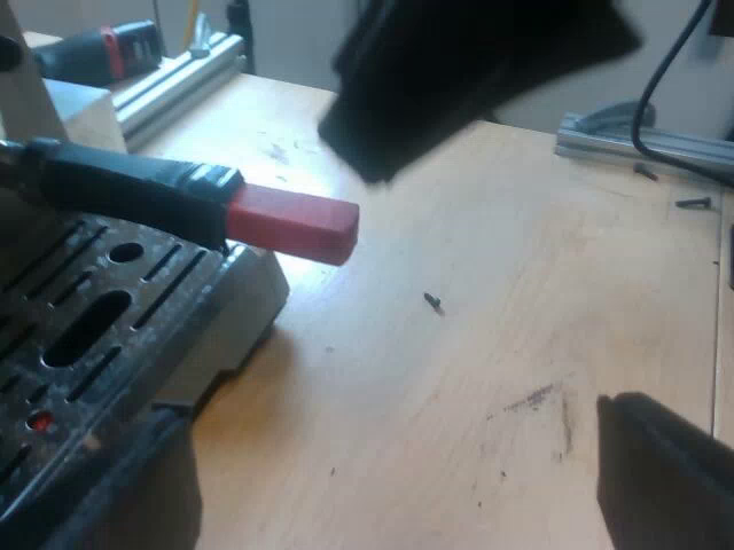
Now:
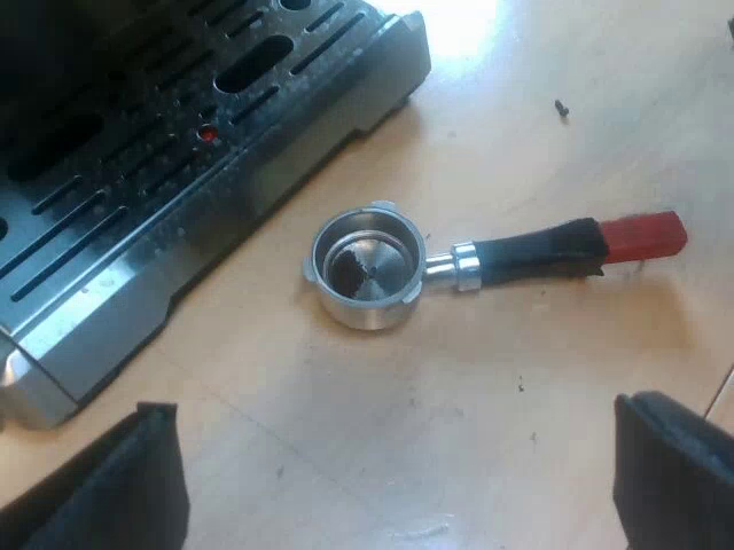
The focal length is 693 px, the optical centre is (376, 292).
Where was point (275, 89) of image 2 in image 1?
[117, 350]
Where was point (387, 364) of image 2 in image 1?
out of view
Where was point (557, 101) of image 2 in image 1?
[426, 293]
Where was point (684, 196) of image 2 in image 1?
[581, 357]
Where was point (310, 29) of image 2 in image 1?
[147, 277]
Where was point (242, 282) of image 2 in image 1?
out of view
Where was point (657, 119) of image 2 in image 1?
[526, 289]
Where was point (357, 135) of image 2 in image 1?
[225, 377]
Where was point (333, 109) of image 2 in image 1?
[191, 355]
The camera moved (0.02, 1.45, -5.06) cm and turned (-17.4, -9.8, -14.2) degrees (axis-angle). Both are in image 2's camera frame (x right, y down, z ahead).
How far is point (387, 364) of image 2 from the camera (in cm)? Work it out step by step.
Same point in image 1: out of view, so can't triangulate
Estimated depth ~ 36.3 cm
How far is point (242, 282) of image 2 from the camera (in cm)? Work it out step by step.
Same point in image 1: out of view, so can't triangulate
Estimated depth ~ 38.3 cm
